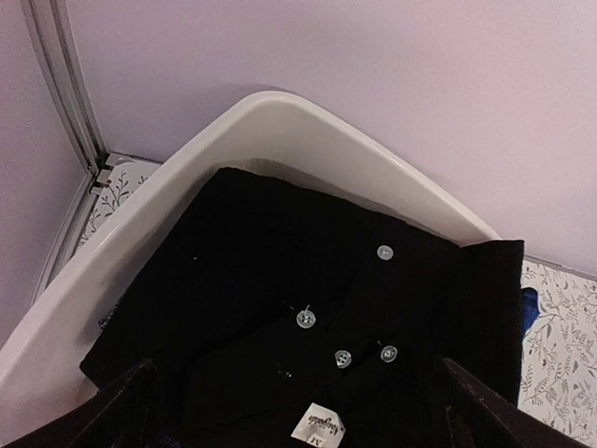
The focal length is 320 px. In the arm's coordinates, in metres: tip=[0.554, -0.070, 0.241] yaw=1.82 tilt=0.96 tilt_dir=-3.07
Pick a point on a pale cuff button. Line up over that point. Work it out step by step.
Pale cuff button: at (384, 251)
Where the gripper would land: (260, 378)
Error right in the image ≈ 0.083 m
Error up in the image ≈ 0.085 m
Image right, in the arm's axes = (cos(yaw), sin(yaw)) = (cos(1.82), sin(1.82)) = (-0.247, 0.969)
Image up, in the arm's axes = (-sin(yaw), cos(yaw)) = (-0.969, -0.247)
Move = error right × image right + error up × image up = 0.083 × (-0.247, 0.969) + 0.085 × (-0.969, -0.247) = (-0.103, 0.059) m
Goal = tip + move = (0.554, -0.070) + (-0.103, 0.059) = (0.451, -0.011) m
Length of the move = √((-0.103)² + 0.059²) = 0.119 m
Already lined up (within 0.02 m)? 0.119 ≥ 0.02, so no
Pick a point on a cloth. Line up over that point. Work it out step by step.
Cloth: at (262, 249)
Where the gripper would land: (260, 378)
Error right in the image ≈ -0.002 m
Error up in the image ≈ 0.083 m
Image right, in the arm's axes = (cos(yaw), sin(yaw)) = (cos(1.82), sin(1.82)) = (-0.247, 0.969)
Image up, in the arm's axes = (-sin(yaw), cos(yaw)) = (-0.969, -0.247)
Move = error right × image right + error up × image up = -0.002 × (-0.247, 0.969) + 0.083 × (-0.969, -0.247) = (-0.080, -0.022) m
Goal = tip + move = (0.554, -0.070) + (-0.080, -0.022) = (0.474, -0.092) m
Length of the move = √((-0.080)² + (-0.022)²) = 0.083 m
Already lined up (within 0.02 m)? 0.083 ≥ 0.02, so no
